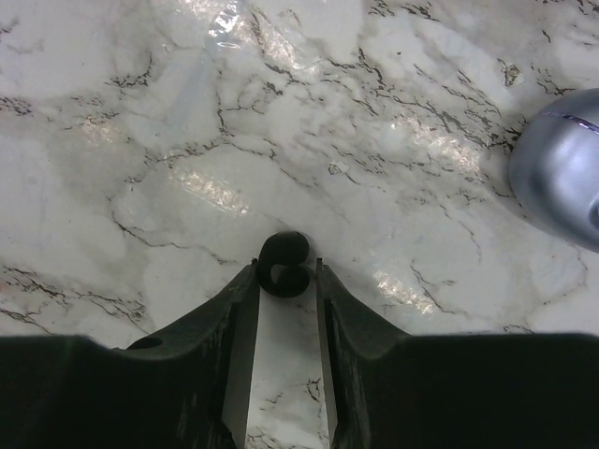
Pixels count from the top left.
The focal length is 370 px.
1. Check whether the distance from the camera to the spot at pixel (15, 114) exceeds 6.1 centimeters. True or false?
true
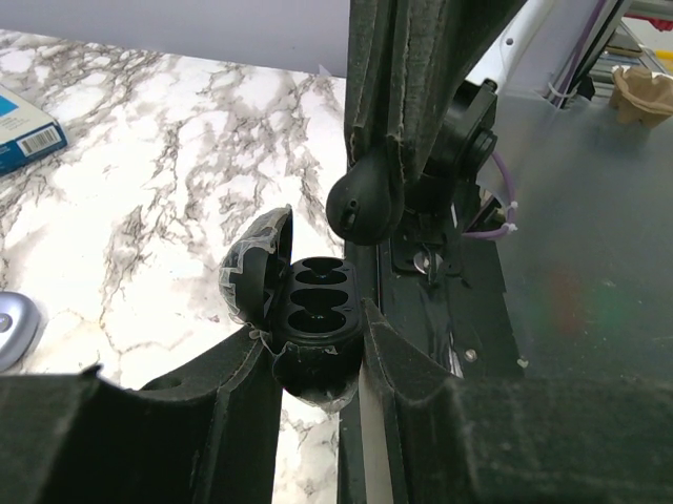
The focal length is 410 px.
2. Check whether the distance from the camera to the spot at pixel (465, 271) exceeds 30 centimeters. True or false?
true
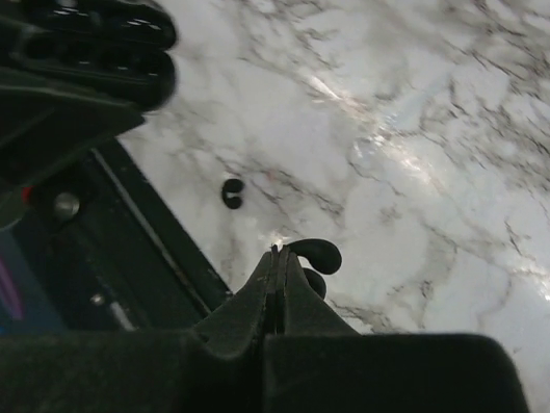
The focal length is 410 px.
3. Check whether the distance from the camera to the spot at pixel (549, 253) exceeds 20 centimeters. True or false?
true
